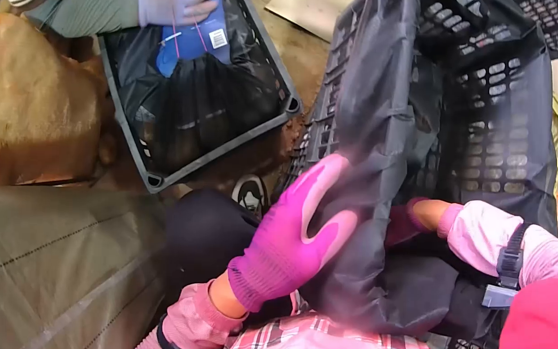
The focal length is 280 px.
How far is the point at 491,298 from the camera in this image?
0.24m

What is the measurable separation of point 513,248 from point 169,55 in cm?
65.1

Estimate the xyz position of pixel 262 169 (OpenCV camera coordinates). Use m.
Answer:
(-0.048, -0.013, 0.795)

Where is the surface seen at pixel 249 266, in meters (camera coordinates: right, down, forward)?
(-0.032, 0.090, 0.263)

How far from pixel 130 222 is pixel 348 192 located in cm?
37.9

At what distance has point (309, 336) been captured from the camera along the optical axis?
0.22 m

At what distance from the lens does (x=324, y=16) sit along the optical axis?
76.9 cm

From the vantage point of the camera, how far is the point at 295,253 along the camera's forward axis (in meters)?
0.25

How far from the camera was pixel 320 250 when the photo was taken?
0.24 metres

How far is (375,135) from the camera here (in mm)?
256

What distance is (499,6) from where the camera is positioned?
27.4 centimetres

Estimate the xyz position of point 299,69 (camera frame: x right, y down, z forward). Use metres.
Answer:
(0.054, -0.309, 0.780)

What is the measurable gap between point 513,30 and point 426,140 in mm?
288

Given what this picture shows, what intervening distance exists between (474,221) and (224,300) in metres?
0.32

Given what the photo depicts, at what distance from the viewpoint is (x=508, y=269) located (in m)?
0.23

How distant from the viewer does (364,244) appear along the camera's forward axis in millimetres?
229
